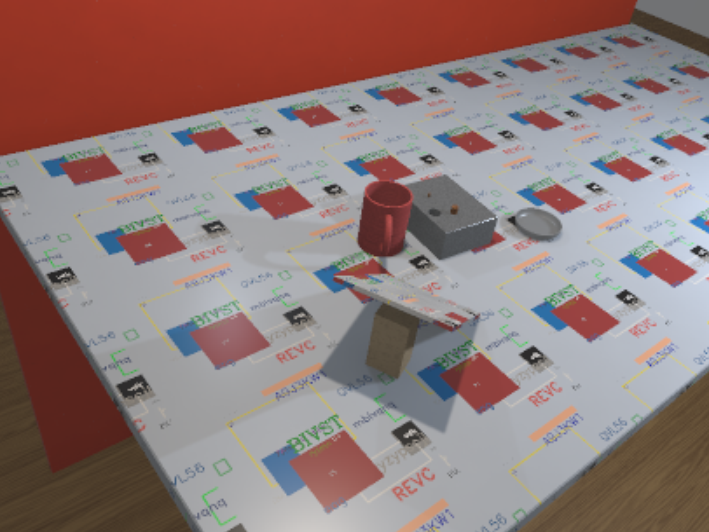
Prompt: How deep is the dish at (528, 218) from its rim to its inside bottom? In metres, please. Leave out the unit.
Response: 0.011

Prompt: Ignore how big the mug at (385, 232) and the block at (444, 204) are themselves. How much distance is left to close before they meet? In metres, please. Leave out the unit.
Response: 0.024

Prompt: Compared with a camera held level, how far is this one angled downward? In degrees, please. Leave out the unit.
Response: 39

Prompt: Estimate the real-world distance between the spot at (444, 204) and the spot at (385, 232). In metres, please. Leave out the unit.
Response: 0.146

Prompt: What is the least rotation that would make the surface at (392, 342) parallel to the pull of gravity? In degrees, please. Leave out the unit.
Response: 0

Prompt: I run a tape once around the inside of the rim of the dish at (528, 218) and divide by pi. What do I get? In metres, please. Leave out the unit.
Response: 0.074

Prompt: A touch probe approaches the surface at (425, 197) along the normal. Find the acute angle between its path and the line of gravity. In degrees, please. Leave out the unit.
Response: 1

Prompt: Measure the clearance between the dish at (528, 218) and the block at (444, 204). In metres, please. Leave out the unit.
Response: 0.063

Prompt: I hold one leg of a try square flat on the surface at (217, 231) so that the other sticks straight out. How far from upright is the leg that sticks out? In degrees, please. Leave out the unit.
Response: 0

